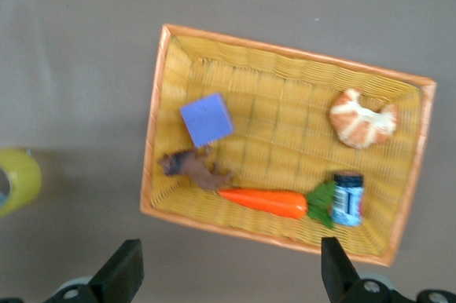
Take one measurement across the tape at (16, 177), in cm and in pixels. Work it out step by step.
True span ≈ 9.7 cm
Opposite edges: (21, 149), (21, 206)
Span in the image = 206 − 149 = 57 px
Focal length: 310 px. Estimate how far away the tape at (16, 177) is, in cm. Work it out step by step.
Depth = focal length × true span / span in the image = 310 × 9.7 / 57 = 52.8 cm
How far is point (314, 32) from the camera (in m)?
0.483
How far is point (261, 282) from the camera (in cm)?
52.1
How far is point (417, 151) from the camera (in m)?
0.440
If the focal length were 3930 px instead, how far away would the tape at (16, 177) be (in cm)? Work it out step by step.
Depth = focal length × true span / span in the image = 3930 × 9.7 / 57 = 668.8 cm
